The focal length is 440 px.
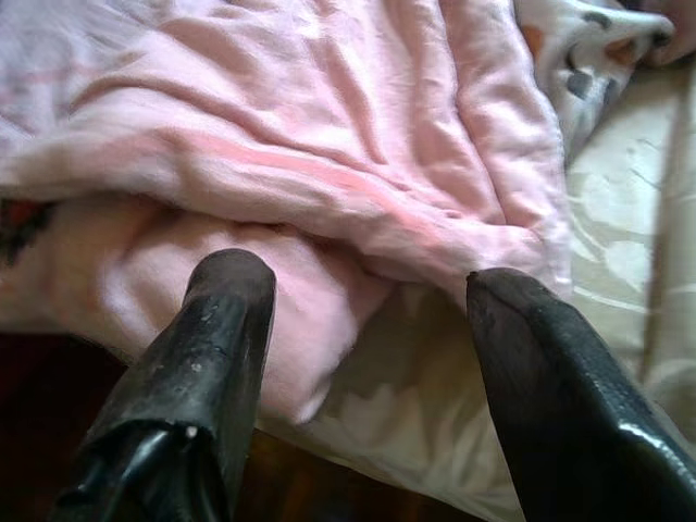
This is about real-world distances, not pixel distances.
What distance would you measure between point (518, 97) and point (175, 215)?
16.5 cm

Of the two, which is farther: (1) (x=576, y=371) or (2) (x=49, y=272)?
(2) (x=49, y=272)

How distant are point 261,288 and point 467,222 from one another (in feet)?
0.367

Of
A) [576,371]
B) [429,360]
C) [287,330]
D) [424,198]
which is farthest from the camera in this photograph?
[429,360]

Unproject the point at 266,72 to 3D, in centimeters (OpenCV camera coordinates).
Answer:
(-3.3, -7.9, 18.7)

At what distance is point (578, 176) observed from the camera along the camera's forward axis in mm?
238

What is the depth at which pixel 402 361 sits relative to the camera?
0.686 ft

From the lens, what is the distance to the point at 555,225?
0.187 meters

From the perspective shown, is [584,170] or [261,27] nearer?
[261,27]

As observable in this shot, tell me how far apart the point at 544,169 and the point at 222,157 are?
144mm

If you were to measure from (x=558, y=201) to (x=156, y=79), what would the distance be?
0.573ft

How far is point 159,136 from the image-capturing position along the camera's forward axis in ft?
0.465

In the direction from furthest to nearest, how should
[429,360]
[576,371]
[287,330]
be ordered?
[429,360] → [287,330] → [576,371]

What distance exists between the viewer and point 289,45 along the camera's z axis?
0.202 meters

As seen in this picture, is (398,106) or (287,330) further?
(398,106)

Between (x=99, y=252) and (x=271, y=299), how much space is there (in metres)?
0.086

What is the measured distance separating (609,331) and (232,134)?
189mm

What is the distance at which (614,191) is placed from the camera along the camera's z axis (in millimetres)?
235

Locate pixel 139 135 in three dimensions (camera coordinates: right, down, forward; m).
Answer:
(-0.066, -0.038, 0.139)

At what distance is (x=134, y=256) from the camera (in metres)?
0.143

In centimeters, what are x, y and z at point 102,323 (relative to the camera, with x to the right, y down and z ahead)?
(-8.1, 2.3, 14.5)

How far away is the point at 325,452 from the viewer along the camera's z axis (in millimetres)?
236

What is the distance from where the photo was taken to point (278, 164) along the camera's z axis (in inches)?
6.12
